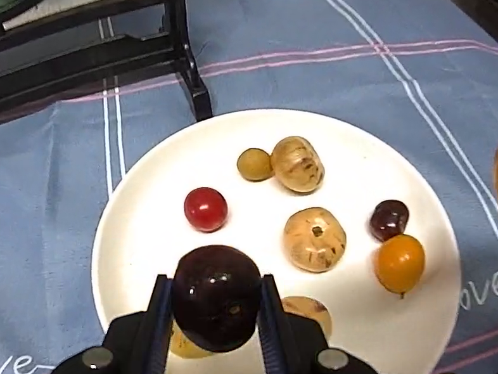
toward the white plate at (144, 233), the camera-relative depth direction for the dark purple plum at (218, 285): farther
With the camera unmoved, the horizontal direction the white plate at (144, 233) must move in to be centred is right.
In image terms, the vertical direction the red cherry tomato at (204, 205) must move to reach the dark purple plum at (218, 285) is down.
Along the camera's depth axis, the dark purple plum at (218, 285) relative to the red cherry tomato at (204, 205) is closer.
